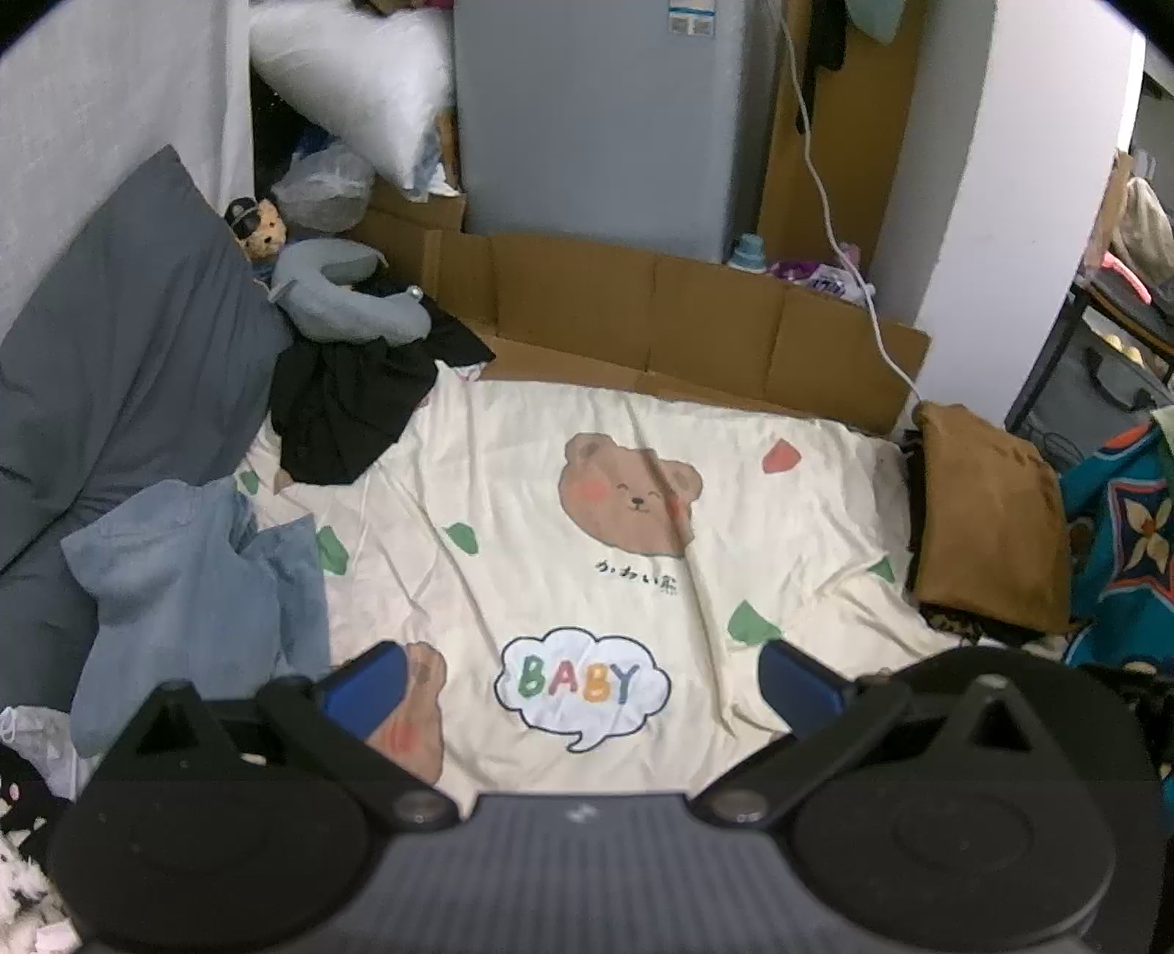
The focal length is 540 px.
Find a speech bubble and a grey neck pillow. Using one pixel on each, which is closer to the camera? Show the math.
Speech bubble: at (580, 684), depth ≈ 54.9 cm
Grey neck pillow: at (328, 312), depth ≈ 69.8 cm
Comparison: 54.9 < 69.8
Closer: speech bubble
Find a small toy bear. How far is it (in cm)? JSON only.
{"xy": [258, 227], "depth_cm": 68.2}
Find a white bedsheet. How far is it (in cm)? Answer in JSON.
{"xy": [593, 561], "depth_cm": 64.8}
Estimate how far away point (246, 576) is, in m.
0.495
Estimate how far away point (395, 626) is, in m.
0.580
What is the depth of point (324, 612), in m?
0.570
